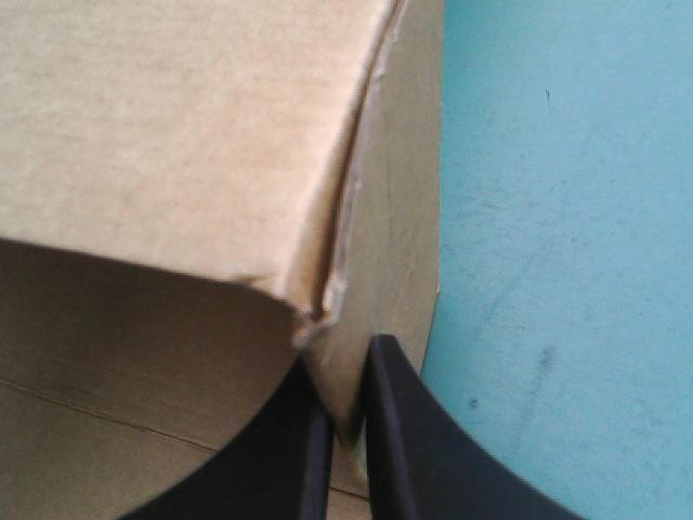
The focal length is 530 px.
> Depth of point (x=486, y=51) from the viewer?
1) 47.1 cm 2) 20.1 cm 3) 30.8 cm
3
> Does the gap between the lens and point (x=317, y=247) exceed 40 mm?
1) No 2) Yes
2
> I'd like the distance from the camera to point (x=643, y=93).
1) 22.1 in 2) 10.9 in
2
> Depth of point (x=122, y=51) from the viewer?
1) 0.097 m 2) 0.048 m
1
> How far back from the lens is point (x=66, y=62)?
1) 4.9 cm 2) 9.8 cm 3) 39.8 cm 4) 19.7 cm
2
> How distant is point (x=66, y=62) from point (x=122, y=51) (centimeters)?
1.1 cm
